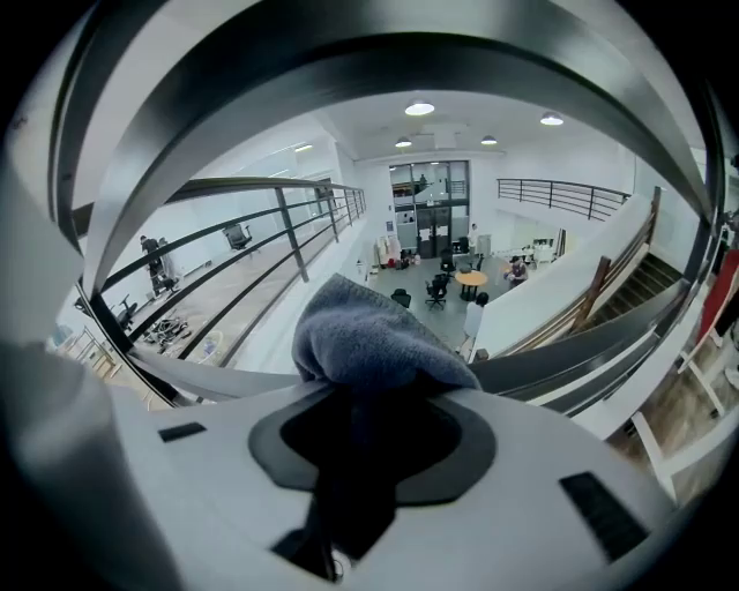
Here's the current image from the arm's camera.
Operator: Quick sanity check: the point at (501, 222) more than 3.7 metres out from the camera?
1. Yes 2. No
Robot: 1
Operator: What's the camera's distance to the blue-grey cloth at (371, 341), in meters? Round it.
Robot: 0.1 metres
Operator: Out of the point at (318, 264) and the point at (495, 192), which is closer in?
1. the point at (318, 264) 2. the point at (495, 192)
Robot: 1
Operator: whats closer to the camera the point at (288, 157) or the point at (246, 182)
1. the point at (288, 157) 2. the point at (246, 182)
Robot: 2
